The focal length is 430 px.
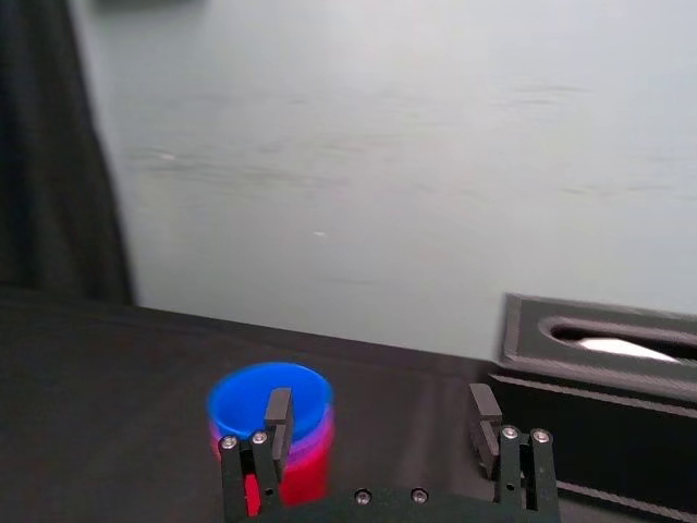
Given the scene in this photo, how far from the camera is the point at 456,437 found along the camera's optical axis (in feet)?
1.14

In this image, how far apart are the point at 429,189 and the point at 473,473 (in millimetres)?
493

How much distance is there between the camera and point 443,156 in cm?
69.2

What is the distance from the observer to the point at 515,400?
0.28m

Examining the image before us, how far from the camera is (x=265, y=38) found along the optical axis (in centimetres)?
72.5

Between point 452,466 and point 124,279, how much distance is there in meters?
0.85

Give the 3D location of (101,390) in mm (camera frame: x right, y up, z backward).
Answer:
(-245, -119, -415)

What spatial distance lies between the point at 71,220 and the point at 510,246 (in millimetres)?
849

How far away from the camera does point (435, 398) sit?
0.40 m

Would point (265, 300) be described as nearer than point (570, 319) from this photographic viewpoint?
No

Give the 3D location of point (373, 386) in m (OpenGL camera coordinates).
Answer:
(0.020, -0.115, -0.419)

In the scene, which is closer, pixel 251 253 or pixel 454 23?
pixel 454 23

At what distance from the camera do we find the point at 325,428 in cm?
23.1

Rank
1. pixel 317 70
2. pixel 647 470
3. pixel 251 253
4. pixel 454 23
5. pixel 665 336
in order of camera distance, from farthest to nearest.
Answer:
pixel 251 253
pixel 317 70
pixel 454 23
pixel 665 336
pixel 647 470

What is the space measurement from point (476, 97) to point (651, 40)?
0.23 m

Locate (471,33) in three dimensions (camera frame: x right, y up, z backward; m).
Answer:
(0.175, 0.348, -0.629)

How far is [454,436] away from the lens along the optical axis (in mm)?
350

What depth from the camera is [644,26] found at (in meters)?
0.57

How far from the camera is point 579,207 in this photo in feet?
2.15

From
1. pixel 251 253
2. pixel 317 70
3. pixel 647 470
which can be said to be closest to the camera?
pixel 647 470

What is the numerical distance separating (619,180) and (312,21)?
1.765 ft

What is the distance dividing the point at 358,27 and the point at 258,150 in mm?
273

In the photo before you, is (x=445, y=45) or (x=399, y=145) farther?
(x=399, y=145)
